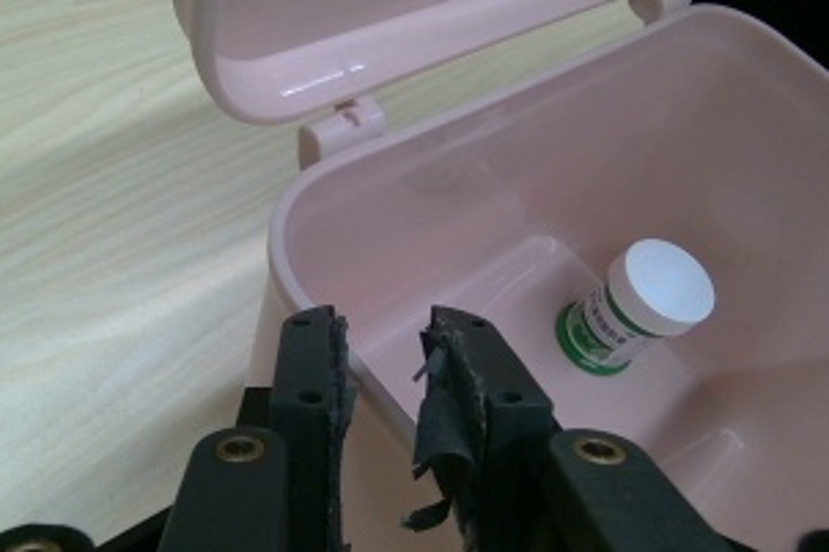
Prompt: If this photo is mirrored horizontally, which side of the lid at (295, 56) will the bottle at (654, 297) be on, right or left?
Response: Left.

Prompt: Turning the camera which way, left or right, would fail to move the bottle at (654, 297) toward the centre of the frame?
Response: Left.

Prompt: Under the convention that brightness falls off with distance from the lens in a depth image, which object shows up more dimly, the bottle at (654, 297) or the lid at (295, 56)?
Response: The bottle.

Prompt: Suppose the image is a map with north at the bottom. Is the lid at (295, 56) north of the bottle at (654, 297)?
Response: No.

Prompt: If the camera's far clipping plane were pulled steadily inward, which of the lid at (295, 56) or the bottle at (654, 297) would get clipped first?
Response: The bottle.

